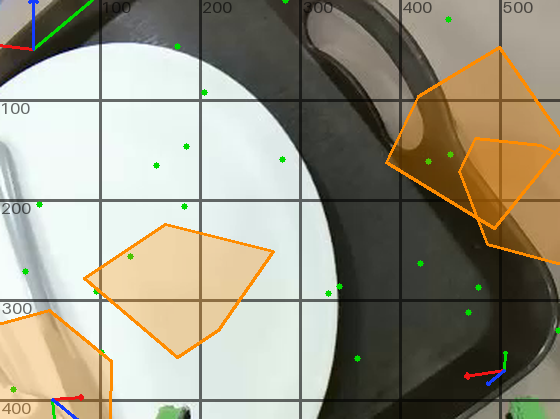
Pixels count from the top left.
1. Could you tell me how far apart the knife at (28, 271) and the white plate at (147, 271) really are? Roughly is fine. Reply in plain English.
That's roughly 3 inches.
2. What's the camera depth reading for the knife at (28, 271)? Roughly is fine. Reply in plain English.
About 11 inches from the camera.
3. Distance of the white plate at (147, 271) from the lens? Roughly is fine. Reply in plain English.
It's 10 inches away.
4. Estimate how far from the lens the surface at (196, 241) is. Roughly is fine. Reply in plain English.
It's 10 inches away.
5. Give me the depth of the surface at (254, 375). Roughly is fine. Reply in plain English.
It's 9 inches away.
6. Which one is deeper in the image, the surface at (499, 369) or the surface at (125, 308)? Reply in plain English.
The surface at (125, 308), I'd say.
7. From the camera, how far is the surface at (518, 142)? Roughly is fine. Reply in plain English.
Looks like 9 inches.
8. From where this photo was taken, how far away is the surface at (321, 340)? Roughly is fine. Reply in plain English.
About 8 inches.
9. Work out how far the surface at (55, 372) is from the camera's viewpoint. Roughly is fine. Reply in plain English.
10 inches or so.
